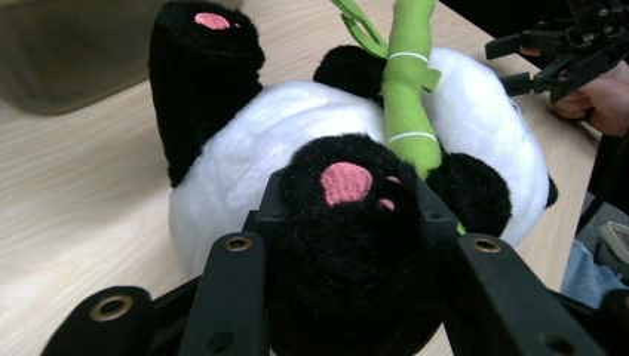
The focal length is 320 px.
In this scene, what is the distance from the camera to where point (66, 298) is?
156 mm

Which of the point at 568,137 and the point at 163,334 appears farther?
the point at 568,137

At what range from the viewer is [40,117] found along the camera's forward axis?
206 millimetres

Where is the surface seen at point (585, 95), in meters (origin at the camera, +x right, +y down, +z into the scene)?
(0.328, -0.100, 0.386)

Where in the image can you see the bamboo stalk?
(408, 88)

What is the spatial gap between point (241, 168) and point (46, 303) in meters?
0.128

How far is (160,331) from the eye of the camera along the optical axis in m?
0.063

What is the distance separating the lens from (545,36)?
385 millimetres

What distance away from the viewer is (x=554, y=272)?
10.50 inches

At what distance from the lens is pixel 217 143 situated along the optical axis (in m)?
0.119

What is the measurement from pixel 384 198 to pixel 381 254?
0.044ft

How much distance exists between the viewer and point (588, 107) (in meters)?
0.396

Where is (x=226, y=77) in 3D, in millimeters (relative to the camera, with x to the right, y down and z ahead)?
(-32, -37, 117)

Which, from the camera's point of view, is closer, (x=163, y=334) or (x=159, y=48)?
(x=163, y=334)

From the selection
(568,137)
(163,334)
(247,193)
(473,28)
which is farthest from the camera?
(473,28)

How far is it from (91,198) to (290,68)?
0.660 feet

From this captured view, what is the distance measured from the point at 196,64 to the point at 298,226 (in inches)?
2.69

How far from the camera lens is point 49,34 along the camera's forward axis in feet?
0.560
